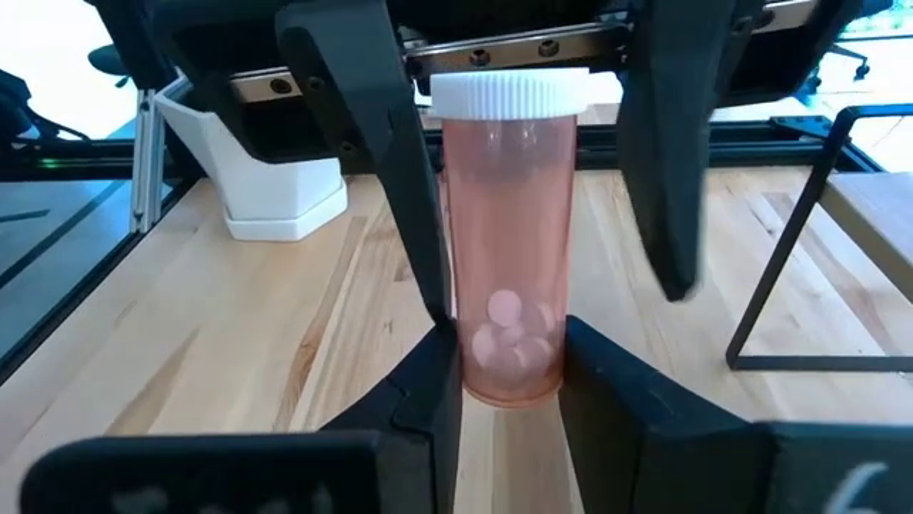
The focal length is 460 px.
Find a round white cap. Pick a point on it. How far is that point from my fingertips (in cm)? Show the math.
Where the fingertips would meet: pixel (510, 336), depth ≈ 10.9 cm
Round white cap: pixel (511, 93), depth ≈ 7.3 cm
Ahead = object depth - fingertip depth = 7.3 - 10.9 = -3.6 cm
Right of the fingertips ≈ -0.3 cm
Down from the fingertips ≈ -4.4 cm
Straight-line distance = √(ahead² + right² + down²) = √((-3.6)² + (-0.3)² + (-4.4)²) = 5.7 cm
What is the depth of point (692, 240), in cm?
9.9
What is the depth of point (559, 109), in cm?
7.6
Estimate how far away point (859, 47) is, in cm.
309.3
